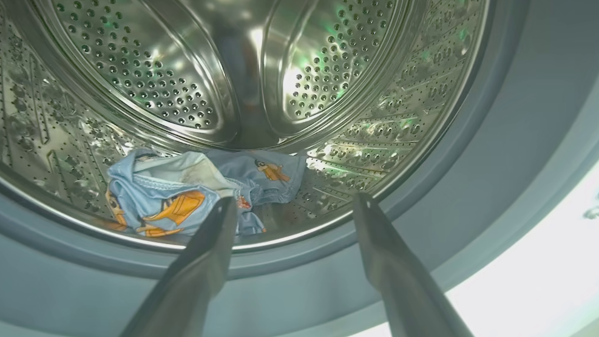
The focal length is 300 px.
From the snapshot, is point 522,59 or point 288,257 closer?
point 522,59

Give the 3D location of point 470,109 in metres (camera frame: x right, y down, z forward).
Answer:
(0.094, -0.032, 0.163)

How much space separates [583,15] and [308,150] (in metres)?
0.379

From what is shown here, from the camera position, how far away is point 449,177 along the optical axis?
6.60 inches

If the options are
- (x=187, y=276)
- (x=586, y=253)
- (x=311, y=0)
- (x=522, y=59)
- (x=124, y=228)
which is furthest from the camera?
(x=311, y=0)

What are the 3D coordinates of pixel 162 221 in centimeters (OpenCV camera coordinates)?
(-10.7, 4.2, 23.5)

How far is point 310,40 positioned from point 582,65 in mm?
331

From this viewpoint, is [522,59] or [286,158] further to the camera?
[286,158]

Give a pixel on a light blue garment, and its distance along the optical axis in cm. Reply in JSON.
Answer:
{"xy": [188, 192], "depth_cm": 24.1}

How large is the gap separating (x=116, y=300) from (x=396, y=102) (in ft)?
1.222

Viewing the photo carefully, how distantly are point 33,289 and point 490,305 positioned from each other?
0.912 feet

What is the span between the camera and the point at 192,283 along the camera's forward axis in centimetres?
7.5

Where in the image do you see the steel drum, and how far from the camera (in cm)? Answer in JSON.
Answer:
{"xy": [127, 77], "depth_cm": 40.1}

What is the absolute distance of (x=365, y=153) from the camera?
0.401 m

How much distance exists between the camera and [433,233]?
170mm

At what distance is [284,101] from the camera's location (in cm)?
44.2

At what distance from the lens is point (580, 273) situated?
0.175 metres

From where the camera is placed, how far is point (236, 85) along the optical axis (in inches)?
16.77

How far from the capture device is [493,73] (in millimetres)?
145
